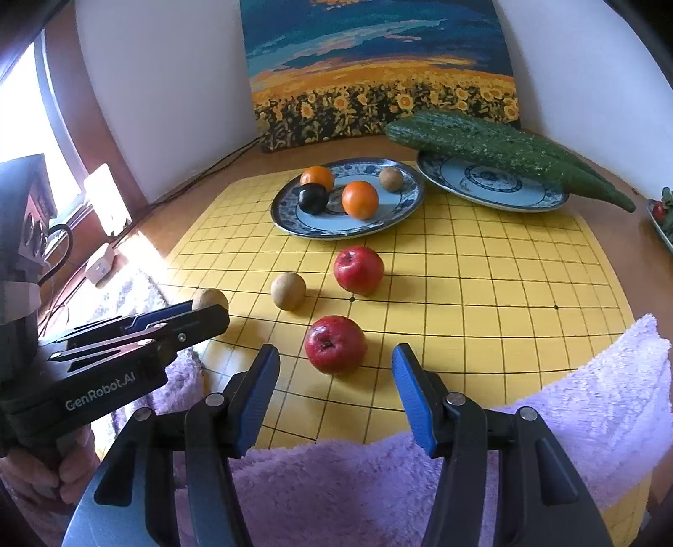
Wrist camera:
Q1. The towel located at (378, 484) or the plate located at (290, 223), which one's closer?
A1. The towel

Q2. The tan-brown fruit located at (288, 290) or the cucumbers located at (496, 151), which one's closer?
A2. The tan-brown fruit

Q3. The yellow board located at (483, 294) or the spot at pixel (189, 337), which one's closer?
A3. The spot at pixel (189, 337)

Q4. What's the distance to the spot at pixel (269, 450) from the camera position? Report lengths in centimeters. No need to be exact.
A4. 11 cm

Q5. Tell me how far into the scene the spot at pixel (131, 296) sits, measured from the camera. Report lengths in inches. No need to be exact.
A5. 8 in

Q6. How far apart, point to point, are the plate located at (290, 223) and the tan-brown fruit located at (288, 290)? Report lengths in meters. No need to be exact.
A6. 0.09 m

